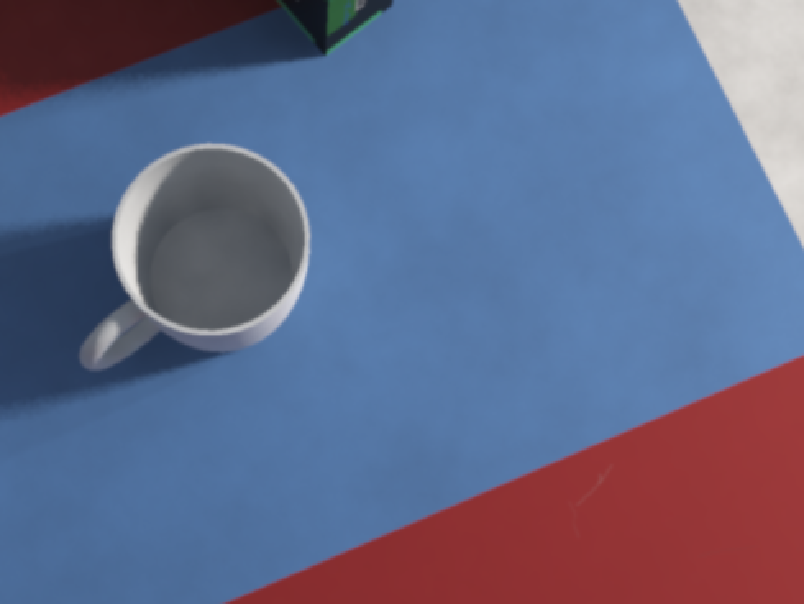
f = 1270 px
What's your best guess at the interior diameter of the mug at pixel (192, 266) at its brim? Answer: 8 centimetres
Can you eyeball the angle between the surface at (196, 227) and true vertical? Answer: 90 deg
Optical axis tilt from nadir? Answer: 13 deg
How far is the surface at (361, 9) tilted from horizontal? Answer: 90 deg
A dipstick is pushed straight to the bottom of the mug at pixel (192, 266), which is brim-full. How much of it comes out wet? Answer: 8 centimetres
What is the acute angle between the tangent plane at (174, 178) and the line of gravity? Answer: 3 deg
